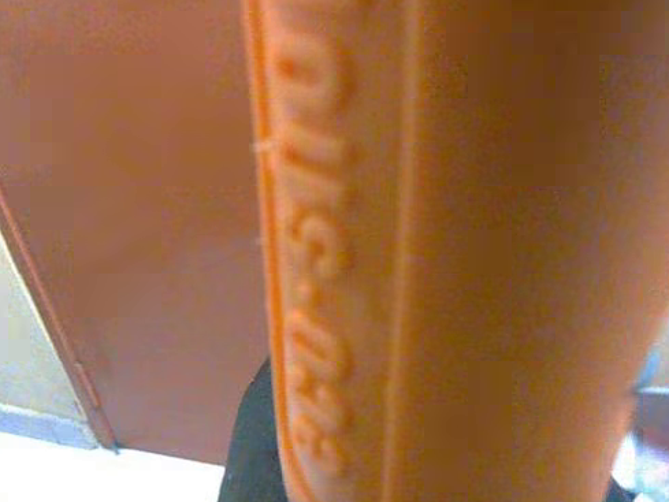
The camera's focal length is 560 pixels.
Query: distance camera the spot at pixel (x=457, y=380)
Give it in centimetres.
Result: 5.8 centimetres
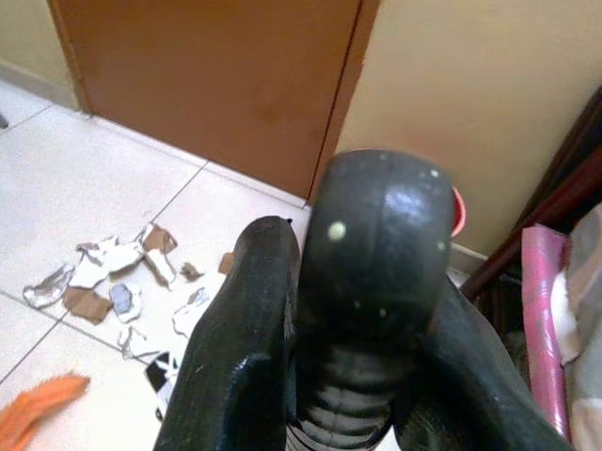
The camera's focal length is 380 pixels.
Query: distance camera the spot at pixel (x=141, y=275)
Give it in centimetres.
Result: 89.8 centimetres
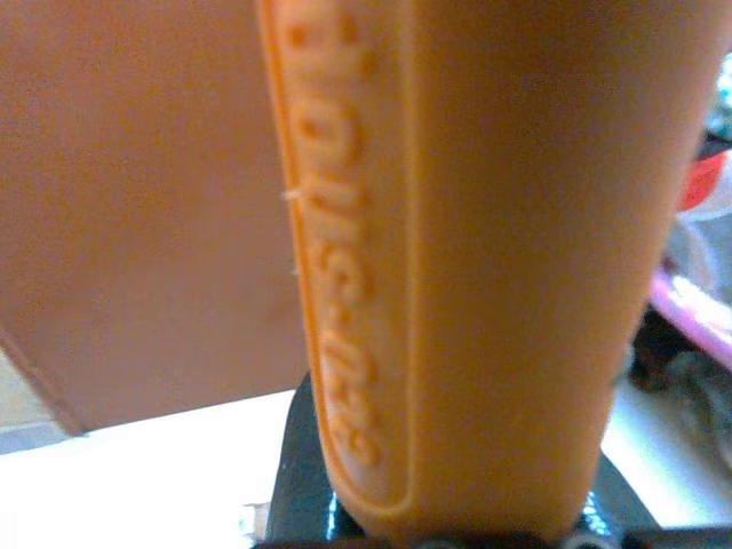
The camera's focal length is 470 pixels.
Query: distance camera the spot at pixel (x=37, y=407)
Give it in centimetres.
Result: 109.0 centimetres
